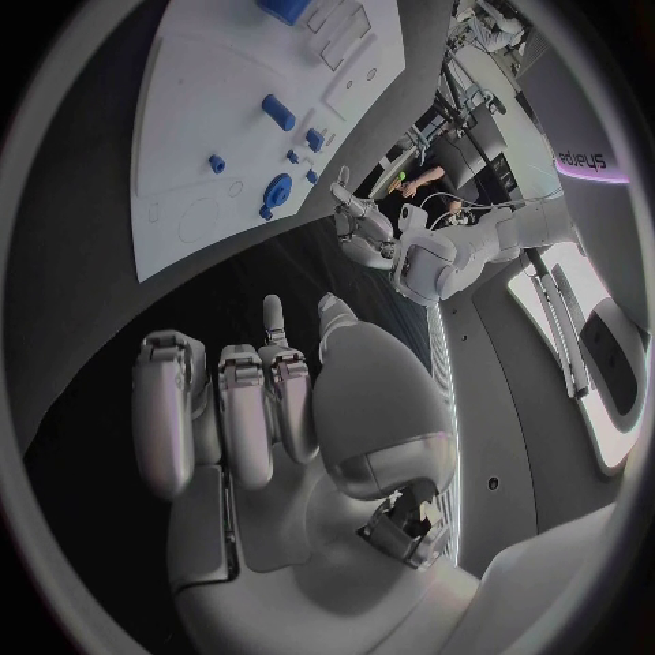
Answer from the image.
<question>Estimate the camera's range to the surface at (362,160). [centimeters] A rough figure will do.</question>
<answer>50 centimeters.</answer>
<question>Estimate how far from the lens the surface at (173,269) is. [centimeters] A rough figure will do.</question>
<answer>22 centimeters.</answer>
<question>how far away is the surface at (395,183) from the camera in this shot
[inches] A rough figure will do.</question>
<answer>66 inches.</answer>
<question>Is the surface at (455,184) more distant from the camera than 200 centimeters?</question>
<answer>No.</answer>
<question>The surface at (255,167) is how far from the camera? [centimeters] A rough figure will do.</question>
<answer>21 centimeters.</answer>
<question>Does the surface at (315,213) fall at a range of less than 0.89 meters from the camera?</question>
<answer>Yes.</answer>
